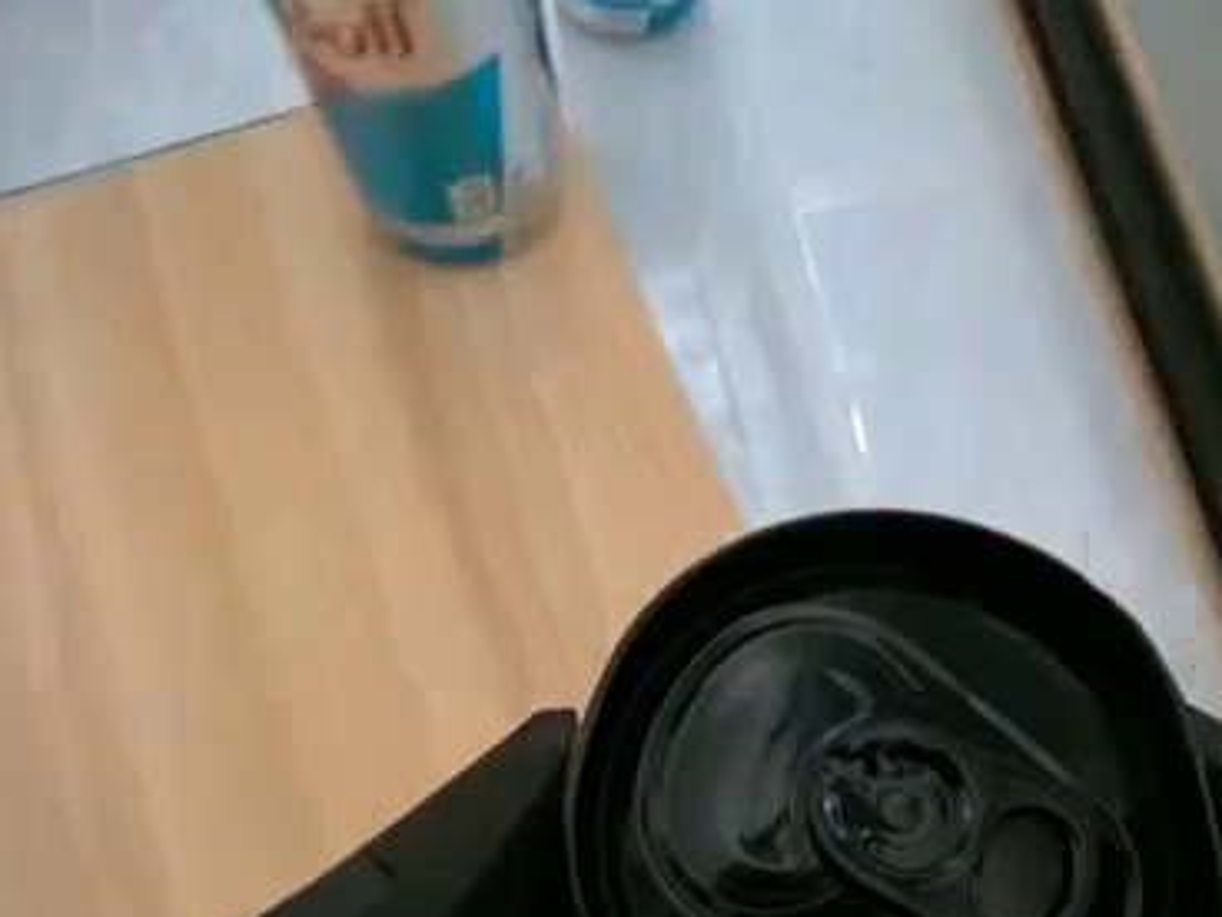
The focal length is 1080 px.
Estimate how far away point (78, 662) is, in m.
0.249
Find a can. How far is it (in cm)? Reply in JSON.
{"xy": [426, 68], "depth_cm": 21.2}
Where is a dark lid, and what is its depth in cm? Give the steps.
Position in the image: (898, 862)
Opposite edges: (572, 847), (1213, 847)
Size in pixels = 1213 - 572 = 641 px
Physical size ≈ 5.3 cm
Distance from the camera = focal length × physical size / size in pixels = 1080 × 5.3 / 641 = 8.9 cm
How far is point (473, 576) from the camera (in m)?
0.259
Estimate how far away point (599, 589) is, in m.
0.259
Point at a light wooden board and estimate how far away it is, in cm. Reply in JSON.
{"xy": [293, 493], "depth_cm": 26.4}
